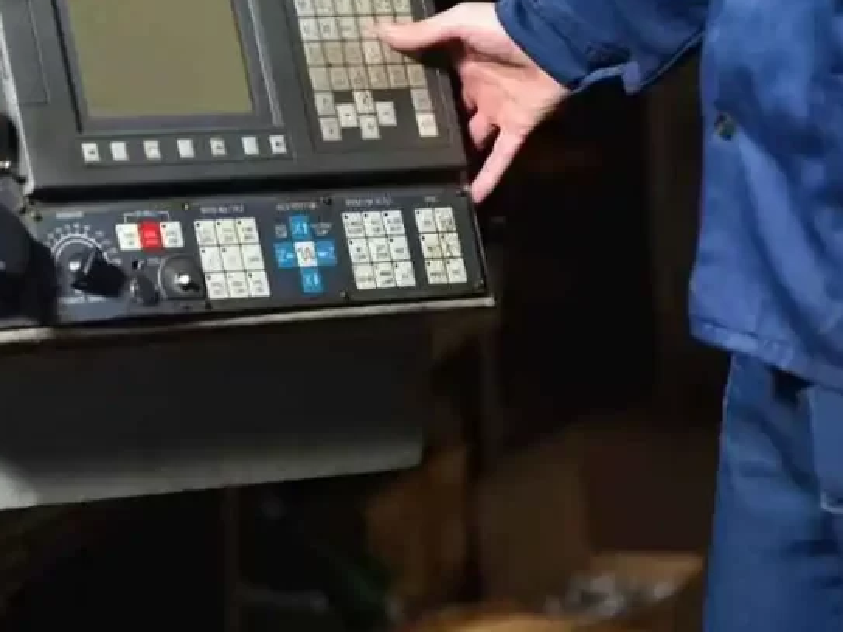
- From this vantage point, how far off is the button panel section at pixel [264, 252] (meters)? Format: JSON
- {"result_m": 2.29}
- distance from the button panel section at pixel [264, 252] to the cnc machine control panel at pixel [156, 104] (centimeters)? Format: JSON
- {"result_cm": 16}
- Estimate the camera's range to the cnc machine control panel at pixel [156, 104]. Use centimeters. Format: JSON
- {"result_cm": 230}
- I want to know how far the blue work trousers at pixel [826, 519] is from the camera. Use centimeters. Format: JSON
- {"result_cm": 224}
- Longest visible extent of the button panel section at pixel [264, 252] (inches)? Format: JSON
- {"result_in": 14}
